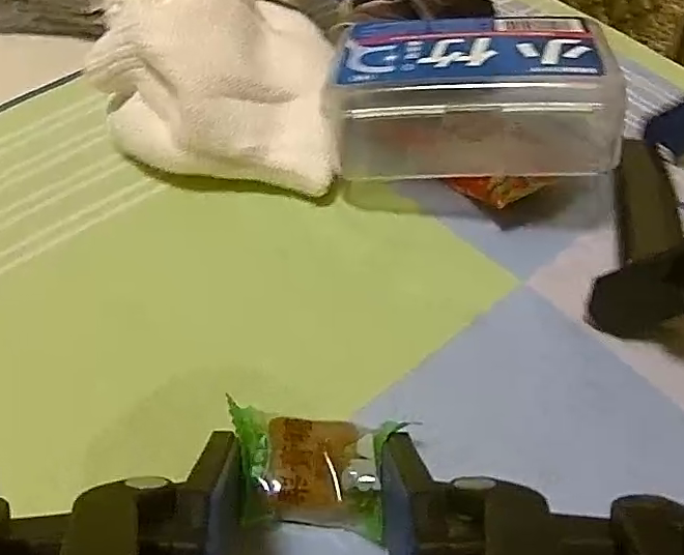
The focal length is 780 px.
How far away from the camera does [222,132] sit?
22.3cm

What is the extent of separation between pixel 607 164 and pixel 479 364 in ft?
0.22

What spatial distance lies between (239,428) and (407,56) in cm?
11.7

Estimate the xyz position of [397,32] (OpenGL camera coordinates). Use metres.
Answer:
(0.017, 0.076, -0.231)

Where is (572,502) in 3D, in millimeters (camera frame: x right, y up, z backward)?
(55, -53, -172)

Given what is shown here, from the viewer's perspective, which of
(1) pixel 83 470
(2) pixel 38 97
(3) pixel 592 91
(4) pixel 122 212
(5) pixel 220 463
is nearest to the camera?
(5) pixel 220 463

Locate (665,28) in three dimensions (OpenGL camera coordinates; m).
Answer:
(0.321, 0.243, -0.689)

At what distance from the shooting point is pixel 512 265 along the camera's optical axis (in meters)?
0.23

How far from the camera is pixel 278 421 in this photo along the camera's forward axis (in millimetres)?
159

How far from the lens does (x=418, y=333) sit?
205 millimetres

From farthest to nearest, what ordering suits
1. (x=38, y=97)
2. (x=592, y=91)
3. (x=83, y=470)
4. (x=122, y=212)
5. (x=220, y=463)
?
1. (x=38, y=97)
2. (x=122, y=212)
3. (x=592, y=91)
4. (x=83, y=470)
5. (x=220, y=463)

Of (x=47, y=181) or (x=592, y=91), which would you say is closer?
(x=592, y=91)

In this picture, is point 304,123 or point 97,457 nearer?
point 97,457

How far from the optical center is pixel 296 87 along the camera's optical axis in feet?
0.78

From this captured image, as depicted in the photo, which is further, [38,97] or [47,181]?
[38,97]

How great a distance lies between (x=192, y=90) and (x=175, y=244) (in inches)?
1.78

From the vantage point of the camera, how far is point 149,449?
17.5 cm

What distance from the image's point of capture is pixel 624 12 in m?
0.71

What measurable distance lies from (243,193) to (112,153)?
4.9cm

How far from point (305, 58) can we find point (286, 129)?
1.31 inches

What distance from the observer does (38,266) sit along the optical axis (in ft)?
0.69

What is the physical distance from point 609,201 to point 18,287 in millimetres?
188

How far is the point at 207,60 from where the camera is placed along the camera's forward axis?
0.22 meters
